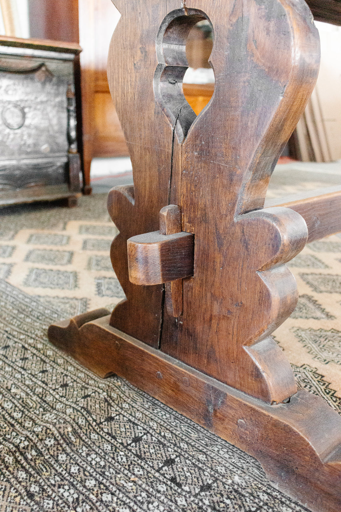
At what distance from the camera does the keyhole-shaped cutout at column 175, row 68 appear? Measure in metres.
1.040 m or so.
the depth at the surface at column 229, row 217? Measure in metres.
The surface at column 229, row 217 sits about 0.991 m away.
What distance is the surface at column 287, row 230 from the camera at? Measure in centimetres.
About 93.3 cm.
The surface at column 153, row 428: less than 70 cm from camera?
No.
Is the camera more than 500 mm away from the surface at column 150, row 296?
Yes.
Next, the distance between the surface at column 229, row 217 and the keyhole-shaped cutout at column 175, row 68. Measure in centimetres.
roughly 24.9 cm
